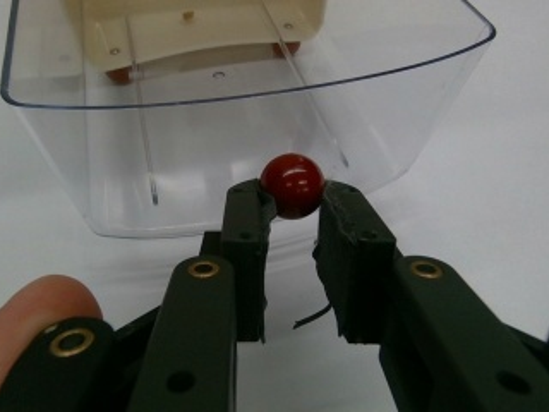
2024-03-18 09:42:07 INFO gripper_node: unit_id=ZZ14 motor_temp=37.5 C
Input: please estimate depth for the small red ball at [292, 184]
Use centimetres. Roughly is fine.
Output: about 10 centimetres
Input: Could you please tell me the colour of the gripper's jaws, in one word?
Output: Black
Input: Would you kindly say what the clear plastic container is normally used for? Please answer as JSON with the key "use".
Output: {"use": "holding or storing items"}
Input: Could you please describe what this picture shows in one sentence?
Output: A black gripper holds a shiny red ball between its jaws in front of a clear plastic container on a white surface, with a beige object behind and a fingertip at the left edge.
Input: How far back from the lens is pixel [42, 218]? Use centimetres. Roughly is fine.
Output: about 15 centimetres
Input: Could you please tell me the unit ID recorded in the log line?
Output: The unit ID is ZZ14.
